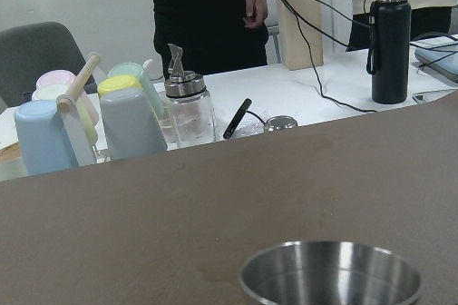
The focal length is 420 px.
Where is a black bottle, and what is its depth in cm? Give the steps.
Pixel: (387, 65)
Edge pixels: (371, 39), (409, 41)
Size in the image = sqrt((409 - 371)^2 + (41 - 39)^2) = 38 px
Actual size ≈ 7.0 cm
Depth = focal length * actual size / size in the image = 420 * 7.0 / 38 = 77.4 cm
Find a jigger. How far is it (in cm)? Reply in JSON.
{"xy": [330, 304], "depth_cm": 21.2}
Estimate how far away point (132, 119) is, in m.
0.521
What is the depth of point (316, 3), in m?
1.028
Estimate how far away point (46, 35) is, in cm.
145.0
